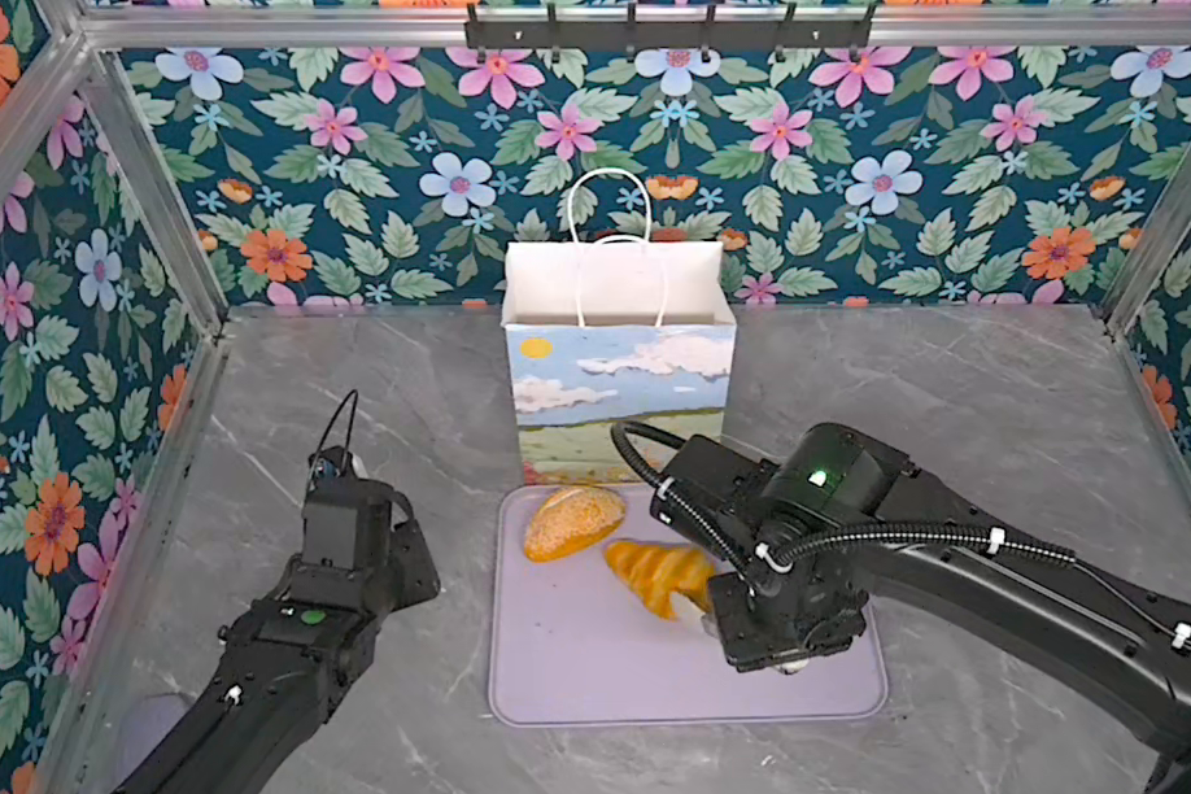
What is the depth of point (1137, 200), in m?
1.14
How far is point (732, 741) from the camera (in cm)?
88.6
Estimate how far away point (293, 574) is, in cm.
67.6
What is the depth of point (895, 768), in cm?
87.3
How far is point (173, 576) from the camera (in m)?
1.00
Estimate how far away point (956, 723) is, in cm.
89.8
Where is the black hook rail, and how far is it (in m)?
(554, 35), 0.939 m
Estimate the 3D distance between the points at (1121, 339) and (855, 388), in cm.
40.7
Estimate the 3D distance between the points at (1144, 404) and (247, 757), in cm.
111.0
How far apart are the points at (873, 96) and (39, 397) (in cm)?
92.1
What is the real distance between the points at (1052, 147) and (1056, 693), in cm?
59.8
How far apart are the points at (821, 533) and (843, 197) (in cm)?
71.4
